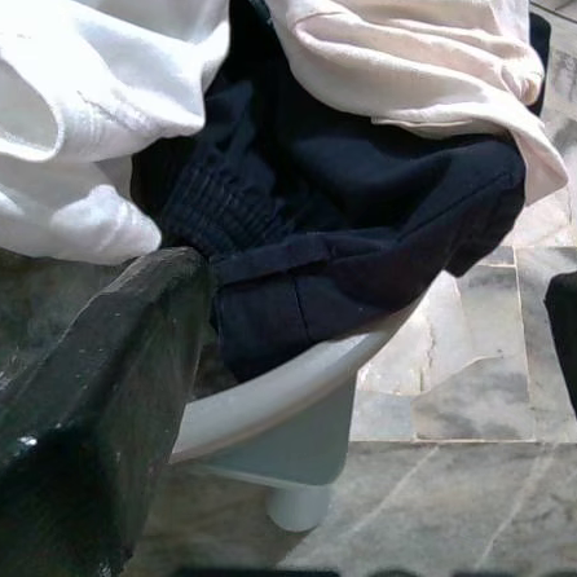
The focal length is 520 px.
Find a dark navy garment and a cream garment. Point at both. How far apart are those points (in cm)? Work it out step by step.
Dark navy garment: at (326, 215), depth ≈ 23.5 cm
Cream garment: at (413, 43), depth ≈ 21.2 cm
Gap in the image plane ≈ 7.7 cm
Depth gap = 23.5 - 21.2 = 2.3 cm
Distance = √(gap in the image plane² + depth gap²) = √(7.7² + 2.3²) = 8.0 cm
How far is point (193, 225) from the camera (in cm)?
22.8
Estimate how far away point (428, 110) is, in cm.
19.7
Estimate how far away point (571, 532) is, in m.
0.771
